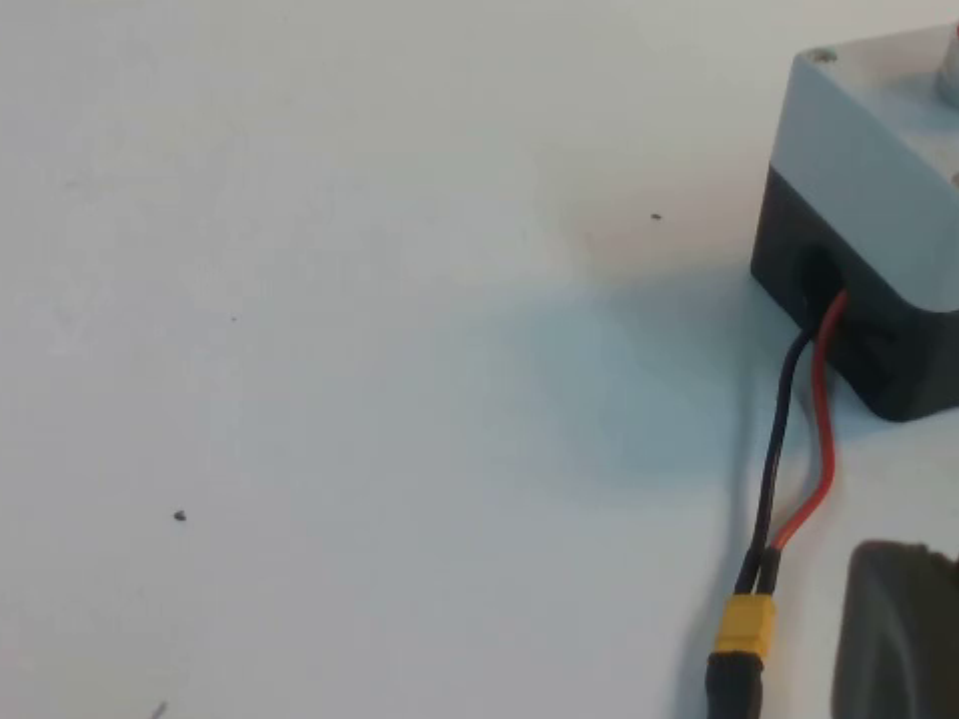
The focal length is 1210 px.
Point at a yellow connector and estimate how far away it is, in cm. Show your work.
Position in the image: (745, 631)
Endpoints: (720, 620), (773, 630)
Size in the image = sqrt((773 - 720)^2 + (630 - 620)^2) = 54 px
Real size: about 1.1 cm
Depth = focal length * real size / size in the image = 1210 * 1.1 / 54 = 24.6 cm
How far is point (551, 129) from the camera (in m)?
0.406
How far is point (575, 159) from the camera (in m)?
0.393
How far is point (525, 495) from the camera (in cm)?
28.7
